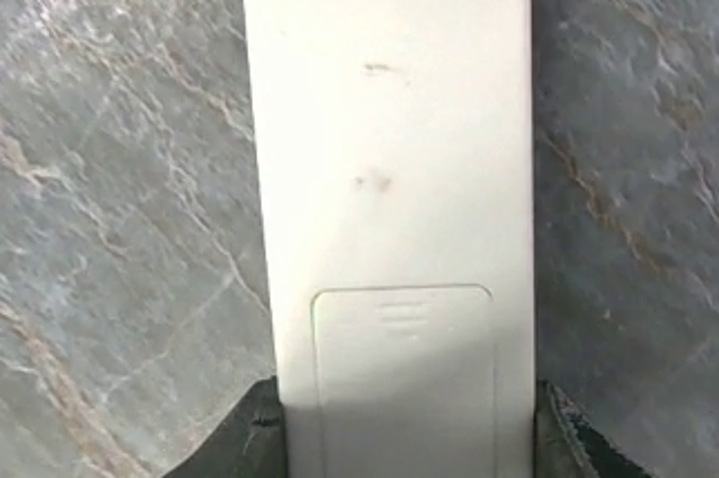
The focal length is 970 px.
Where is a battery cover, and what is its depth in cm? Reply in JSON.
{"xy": [405, 425], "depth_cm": 13.4}
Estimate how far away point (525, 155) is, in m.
0.122
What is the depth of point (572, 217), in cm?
15.1
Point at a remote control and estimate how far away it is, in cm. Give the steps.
Position in the image: (389, 155)
Opposite edges: (264, 216), (532, 210)
Apparent size = √((532 − 264)² + (216 − 210)²) = 268 px
Real size ≈ 3.5 cm
Depth = focal length × real size ÷ apparent size = 970 × 3.5 ÷ 268 = 12.7 cm
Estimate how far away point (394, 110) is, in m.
0.121
